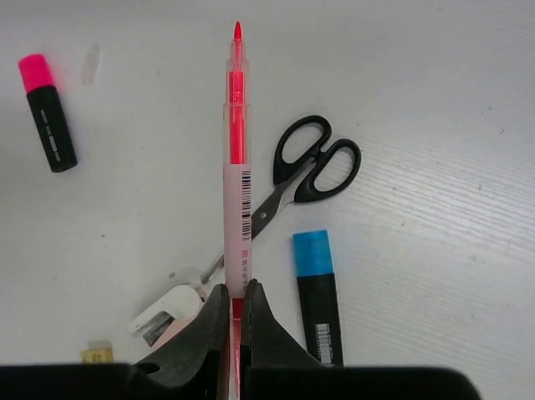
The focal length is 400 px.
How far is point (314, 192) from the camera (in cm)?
29.6
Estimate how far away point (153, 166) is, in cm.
32.7
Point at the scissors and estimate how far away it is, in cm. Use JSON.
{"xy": [294, 178], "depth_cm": 30.0}
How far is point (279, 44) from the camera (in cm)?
31.7
